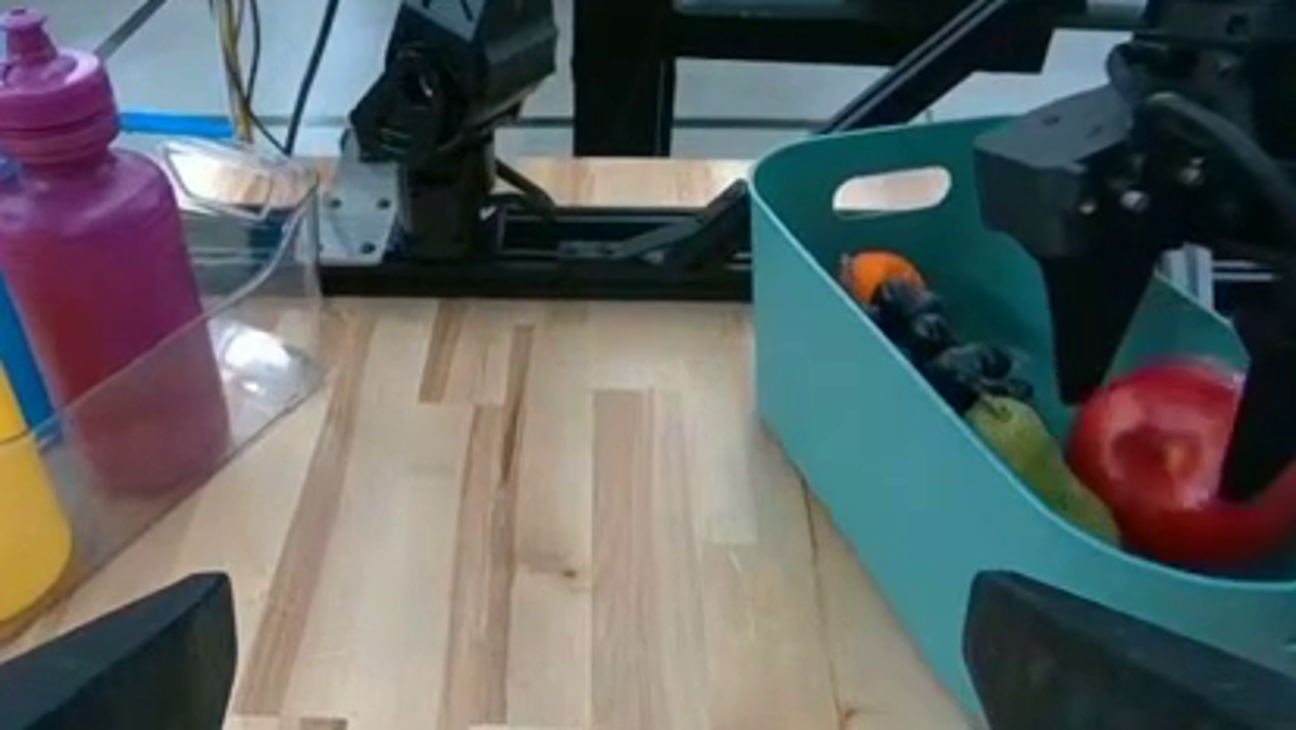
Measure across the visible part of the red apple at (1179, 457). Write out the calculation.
Actual span ~ 7.9 cm
Endpoints: (1114, 380), (1261, 555)
Span in the image = sqrt((1261 - 1114)**2 + (555 - 380)**2) = 229 px
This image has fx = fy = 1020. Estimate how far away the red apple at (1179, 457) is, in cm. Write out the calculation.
Distance from the camera = focal length * actual span / span in the image = 1020 * 7.9 / 229 = 35.2 cm
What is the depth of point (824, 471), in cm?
43.8
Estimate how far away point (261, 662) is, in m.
0.386
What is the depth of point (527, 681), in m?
0.379
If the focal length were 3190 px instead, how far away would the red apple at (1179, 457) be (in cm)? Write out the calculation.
Distance from the camera = focal length * actual span / span in the image = 3190 * 7.9 / 229 = 110.0 cm
